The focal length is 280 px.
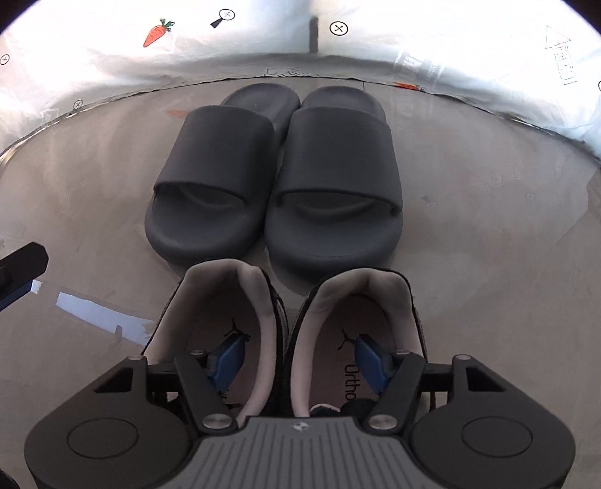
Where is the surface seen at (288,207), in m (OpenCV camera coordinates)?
(-0.010, -0.053, 0.224)

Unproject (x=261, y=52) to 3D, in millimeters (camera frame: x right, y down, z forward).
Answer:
(-68, -385, 380)

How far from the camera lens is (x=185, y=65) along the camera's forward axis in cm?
38.5

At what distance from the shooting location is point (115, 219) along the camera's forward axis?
268mm

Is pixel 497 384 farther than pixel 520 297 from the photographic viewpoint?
No

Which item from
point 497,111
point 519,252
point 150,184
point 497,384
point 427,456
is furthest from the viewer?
point 497,111

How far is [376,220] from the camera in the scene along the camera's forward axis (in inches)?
8.71

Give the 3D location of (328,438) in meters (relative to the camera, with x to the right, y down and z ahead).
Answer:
(0.006, 0.034, 0.051)

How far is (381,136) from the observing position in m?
0.223

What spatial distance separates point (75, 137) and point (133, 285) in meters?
0.417

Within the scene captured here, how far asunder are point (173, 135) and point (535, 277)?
484 millimetres

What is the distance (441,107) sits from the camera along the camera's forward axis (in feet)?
1.135

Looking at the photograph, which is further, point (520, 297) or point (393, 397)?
point (520, 297)

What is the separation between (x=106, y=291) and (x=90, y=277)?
0.034 metres

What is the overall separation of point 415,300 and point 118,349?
0.266m

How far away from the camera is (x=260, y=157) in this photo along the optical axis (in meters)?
0.227

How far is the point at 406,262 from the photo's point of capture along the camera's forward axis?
24.3cm

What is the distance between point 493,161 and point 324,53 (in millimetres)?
323

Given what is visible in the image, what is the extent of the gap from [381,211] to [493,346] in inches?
6.35

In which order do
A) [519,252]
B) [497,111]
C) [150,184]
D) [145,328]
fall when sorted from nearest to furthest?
1. [145,328]
2. [519,252]
3. [150,184]
4. [497,111]

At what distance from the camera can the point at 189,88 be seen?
383mm

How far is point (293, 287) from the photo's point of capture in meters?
0.225

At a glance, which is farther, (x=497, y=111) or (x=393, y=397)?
(x=497, y=111)
